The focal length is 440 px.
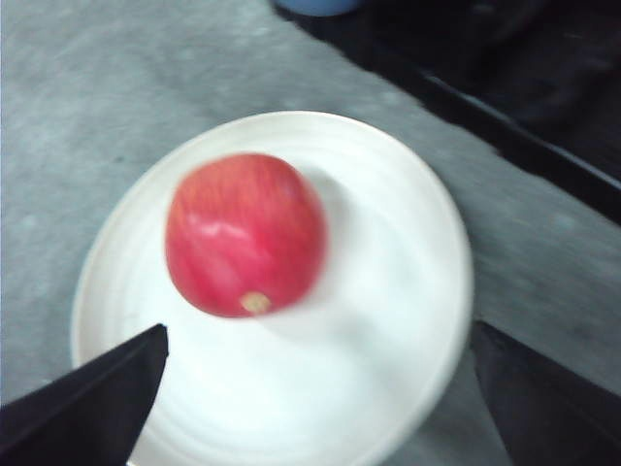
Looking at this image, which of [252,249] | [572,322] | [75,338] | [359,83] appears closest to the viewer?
[252,249]

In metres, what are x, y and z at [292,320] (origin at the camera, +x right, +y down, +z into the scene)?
(-0.014, 0.046, 0.228)

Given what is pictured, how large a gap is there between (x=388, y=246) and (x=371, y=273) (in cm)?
1.7

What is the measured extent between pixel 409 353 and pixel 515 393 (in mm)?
106

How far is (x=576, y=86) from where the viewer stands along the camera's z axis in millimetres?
219

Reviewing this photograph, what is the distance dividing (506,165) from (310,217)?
0.380 feet

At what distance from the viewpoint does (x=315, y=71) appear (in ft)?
0.961

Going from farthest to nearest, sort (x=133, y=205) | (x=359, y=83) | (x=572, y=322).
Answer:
(x=359, y=83), (x=133, y=205), (x=572, y=322)

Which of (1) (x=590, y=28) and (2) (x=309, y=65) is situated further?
(2) (x=309, y=65)

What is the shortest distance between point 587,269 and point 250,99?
22.1cm

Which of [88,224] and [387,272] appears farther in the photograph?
[88,224]

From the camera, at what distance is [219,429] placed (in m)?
0.212

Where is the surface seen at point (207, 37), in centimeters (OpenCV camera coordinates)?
(-8.3, -14.5, 32.9)

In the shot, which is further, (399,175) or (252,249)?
(399,175)

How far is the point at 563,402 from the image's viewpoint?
82mm

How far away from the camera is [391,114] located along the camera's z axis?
0.267 meters

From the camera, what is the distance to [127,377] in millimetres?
96

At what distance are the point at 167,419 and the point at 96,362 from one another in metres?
0.139

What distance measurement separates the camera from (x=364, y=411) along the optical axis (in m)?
0.194

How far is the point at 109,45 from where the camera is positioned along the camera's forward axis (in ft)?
1.150

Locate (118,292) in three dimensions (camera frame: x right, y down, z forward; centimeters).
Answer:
(-11.1, 3.4, 24.5)

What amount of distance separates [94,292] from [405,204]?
173 millimetres

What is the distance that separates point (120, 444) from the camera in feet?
0.306
